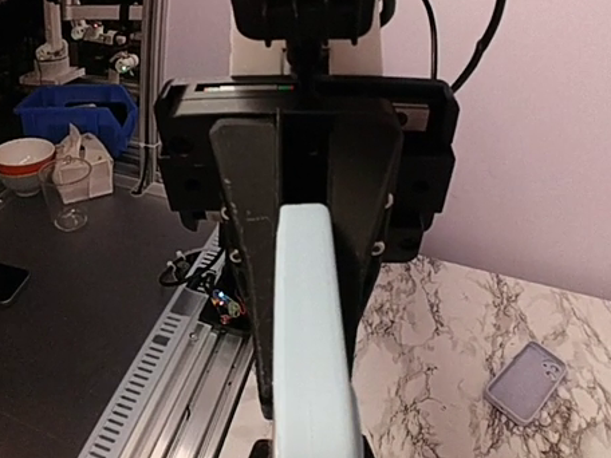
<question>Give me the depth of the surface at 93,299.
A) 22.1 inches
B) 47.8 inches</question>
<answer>A)</answer>
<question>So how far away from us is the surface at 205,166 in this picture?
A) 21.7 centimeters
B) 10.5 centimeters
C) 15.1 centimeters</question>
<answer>C)</answer>
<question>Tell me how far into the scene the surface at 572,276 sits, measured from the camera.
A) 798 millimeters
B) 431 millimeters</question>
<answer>A)</answer>
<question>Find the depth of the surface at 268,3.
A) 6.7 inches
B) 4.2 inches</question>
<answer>B)</answer>
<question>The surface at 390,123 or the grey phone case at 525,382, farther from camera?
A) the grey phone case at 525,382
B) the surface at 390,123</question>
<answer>A)</answer>
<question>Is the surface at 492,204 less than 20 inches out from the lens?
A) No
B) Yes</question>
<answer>A)</answer>
